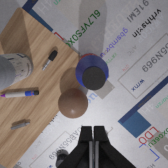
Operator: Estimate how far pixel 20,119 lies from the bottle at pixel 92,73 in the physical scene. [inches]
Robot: about 10.7 inches
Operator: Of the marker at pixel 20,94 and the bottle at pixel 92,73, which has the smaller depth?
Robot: the bottle
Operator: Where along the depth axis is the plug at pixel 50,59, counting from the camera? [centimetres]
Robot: about 31.3 centimetres
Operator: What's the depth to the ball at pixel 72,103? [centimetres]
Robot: about 28.2 centimetres
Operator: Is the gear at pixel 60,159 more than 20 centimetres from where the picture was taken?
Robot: yep
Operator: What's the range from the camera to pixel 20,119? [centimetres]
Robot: about 36.3 centimetres
